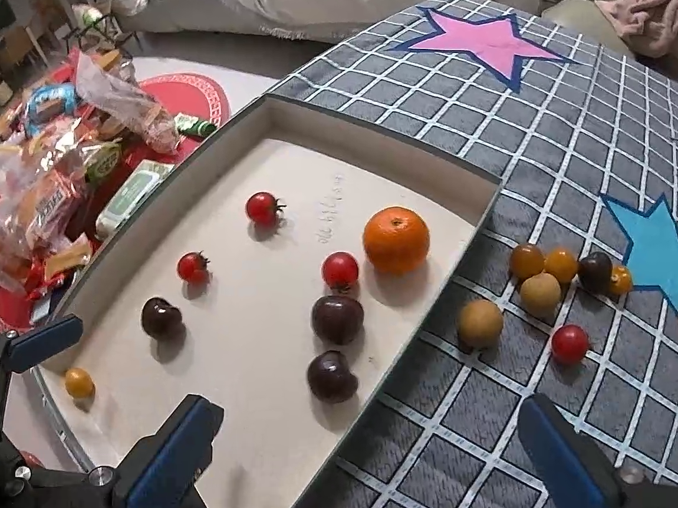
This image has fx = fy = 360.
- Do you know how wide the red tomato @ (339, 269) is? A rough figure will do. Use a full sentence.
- The red tomato @ (339, 269) measures 21 millimeters across.
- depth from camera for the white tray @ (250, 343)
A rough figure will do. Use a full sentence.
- Relative to the camera, the white tray @ (250, 343) sits at a depth of 208 millimeters.
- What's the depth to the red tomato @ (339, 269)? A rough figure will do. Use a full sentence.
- Looking through the camera, the red tomato @ (339, 269) is about 204 millimeters away.
